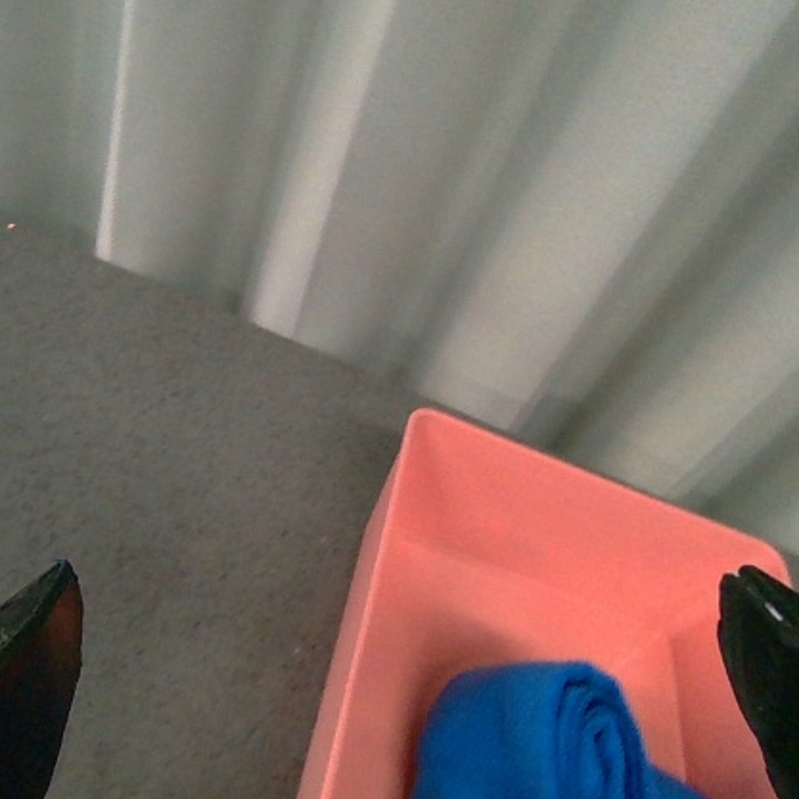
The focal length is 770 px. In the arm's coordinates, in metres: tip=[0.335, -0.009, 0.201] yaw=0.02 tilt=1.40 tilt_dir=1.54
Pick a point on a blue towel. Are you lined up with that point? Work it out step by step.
Blue towel: pixel (537, 775)
Going straight down, the gripper lands: below the image
Gap right in the image ≈ 0.149 m
Gap up in the image ≈ 0.086 m
Image right, in the arm's axes = (cos(yaw), sin(yaw)) = (cos(0.02), sin(0.02)) = (1.000, 0.020)
Image up, in the arm's axes = (-sin(yaw), cos(yaw)) = (-0.020, 1.000)
Move = gap right × image right + gap up × image up = 0.149 × (1.000, 0.020) + 0.086 × (-0.020, 1.000) = (0.147, 0.089) m
Goal = tip + move = (0.335, -0.009) + (0.147, 0.089) = (0.482, 0.080) m
Distance to move = √(0.147² + 0.089²) = 0.172 m
Lined up (within 0.02 m)? 0.172 ≥ 0.02, so no
